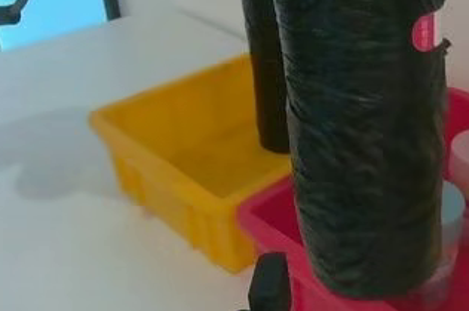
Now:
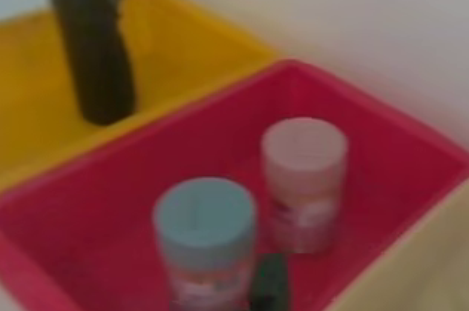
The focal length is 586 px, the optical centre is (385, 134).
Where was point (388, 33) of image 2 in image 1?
out of view
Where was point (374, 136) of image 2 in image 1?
out of view
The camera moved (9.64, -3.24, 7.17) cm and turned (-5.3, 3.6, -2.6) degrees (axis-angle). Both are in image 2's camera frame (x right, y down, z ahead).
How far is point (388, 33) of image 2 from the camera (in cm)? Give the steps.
Same point in image 1: out of view, so can't triangulate
Depth ≈ 44.6 cm
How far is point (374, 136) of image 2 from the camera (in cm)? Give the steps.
Same point in image 1: out of view, so can't triangulate
Depth ≈ 41.3 cm
